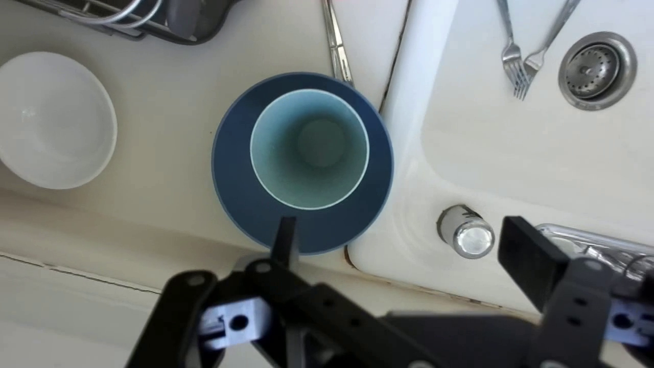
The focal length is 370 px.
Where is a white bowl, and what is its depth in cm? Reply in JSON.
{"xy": [56, 120], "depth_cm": 40.2}
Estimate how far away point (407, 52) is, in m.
0.373
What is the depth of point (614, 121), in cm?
56.8
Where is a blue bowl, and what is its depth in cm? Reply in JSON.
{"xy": [232, 169], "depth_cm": 37.7}
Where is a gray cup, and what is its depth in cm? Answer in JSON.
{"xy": [311, 176], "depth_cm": 38.6}
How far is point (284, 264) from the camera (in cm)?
12.4
